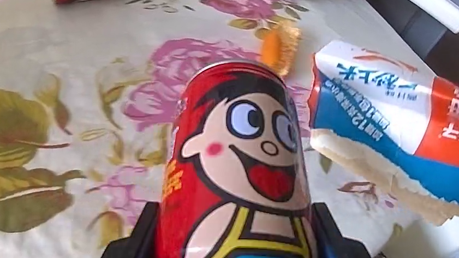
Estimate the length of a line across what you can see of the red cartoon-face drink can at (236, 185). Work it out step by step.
Real size ≈ 4.5 cm
Edges: (164, 185), (307, 185)
Size in the image = 307 - 164 = 143 px
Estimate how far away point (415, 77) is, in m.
0.165
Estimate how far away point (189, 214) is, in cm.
8.9
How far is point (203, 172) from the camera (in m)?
0.096
